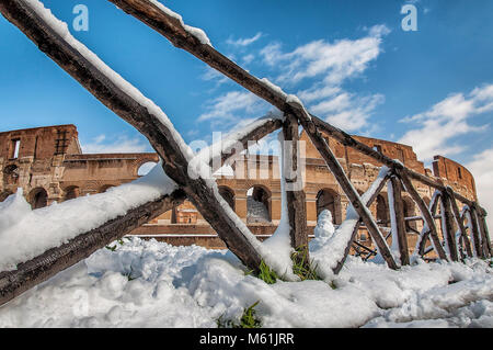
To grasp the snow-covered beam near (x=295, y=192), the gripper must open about 12 cm.
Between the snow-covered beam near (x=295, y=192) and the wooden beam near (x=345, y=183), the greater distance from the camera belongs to the wooden beam.
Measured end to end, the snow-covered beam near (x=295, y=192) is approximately 97 cm.
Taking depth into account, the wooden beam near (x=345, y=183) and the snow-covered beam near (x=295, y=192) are 72 cm apart.
